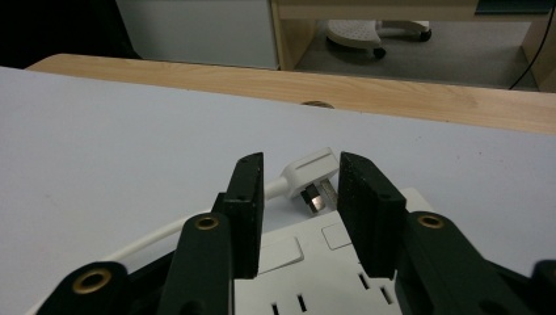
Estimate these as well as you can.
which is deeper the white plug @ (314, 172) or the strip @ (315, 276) white plug
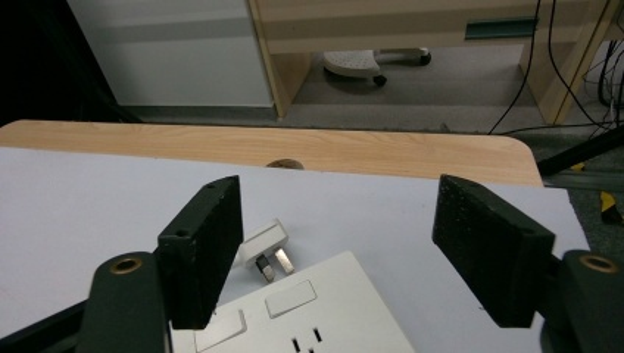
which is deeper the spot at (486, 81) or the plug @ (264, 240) spot at (486, 81)
